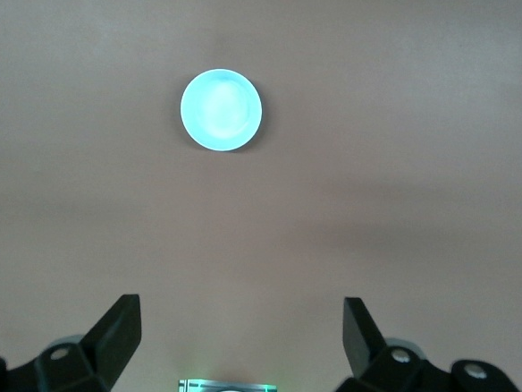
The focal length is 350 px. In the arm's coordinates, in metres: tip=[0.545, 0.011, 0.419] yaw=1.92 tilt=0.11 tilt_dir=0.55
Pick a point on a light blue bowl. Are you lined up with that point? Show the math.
Light blue bowl: pixel (221, 107)
Where the gripper would land: (253, 159)
Error right in the image ~ -0.049 m
Error up in the image ~ 0.085 m
Image right, in the arm's axes = (cos(yaw), sin(yaw)) = (cos(1.92), sin(1.92)) = (-0.342, 0.940)
Image up, in the arm's axes = (-sin(yaw), cos(yaw)) = (-0.940, -0.342)
Move = error right * image right + error up * image up = -0.049 * (-0.342, 0.940) + 0.085 * (-0.940, -0.342) = (-0.063, -0.075) m
Target = tip + move = (0.545, 0.011) + (-0.063, -0.075) = (0.482, -0.064) m
Length of the move = sqrt((-0.063)**2 + (-0.075)**2) = 0.098 m
Lined up (within 0.02 m)? 0.098 >= 0.02, so no
